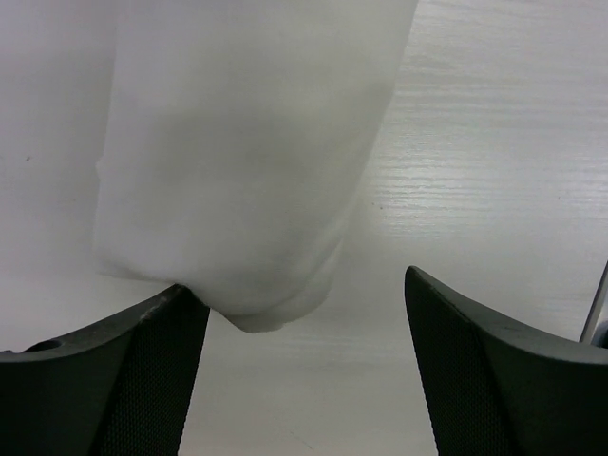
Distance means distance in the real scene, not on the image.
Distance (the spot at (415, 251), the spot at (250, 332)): 10.1 cm
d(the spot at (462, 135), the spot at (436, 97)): 2.2 cm
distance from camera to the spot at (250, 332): 20.9 cm
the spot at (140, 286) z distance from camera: 19.9 cm
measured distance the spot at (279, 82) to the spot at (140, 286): 13.0 cm
